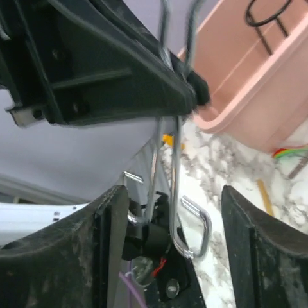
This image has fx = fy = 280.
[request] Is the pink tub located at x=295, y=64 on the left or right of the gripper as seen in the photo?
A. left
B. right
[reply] B. right
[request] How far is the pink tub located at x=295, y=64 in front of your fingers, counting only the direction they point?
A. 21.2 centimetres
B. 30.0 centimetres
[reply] A. 21.2 centimetres
